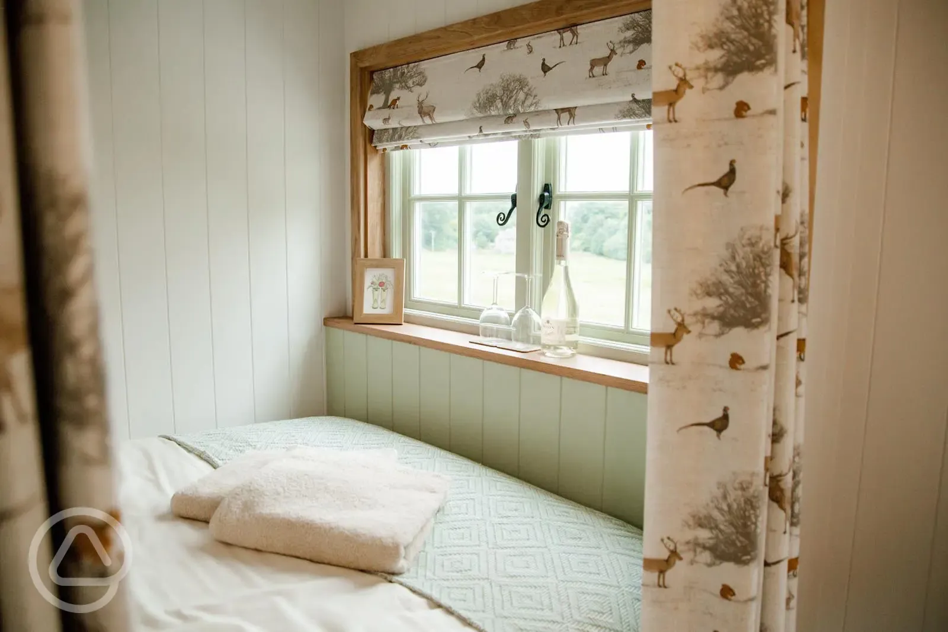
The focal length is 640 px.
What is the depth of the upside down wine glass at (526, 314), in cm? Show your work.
Endpoints: (530, 274), (525, 343)
Actual size ~ 21.5 cm
Size in pixels = sqrt((530 - 525)**2 + (343 - 274)**2) = 69 px
Distance from the camera = focal length * actual size / size in pixels = 640 * 21.5 / 69 = 199.4 cm
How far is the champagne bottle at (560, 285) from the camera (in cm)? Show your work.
Endpoints: (560, 220), (559, 356)
Actual size ~ 39.7 cm
Size in pixels = sqrt((560 - 559)**2 + (356 - 220)**2) = 136 px
Distance from the camera = focal length * actual size / size in pixels = 640 * 39.7 / 136 = 186.8 cm
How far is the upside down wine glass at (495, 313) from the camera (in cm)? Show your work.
Endpoints: (496, 274), (494, 338)
Actual size ~ 20.7 cm
Size in pixels = sqrt((496 - 494)**2 + (338 - 274)**2) = 64 px
Distance from the camera = focal length * actual size / size in pixels = 640 * 20.7 / 64 = 207.0 cm
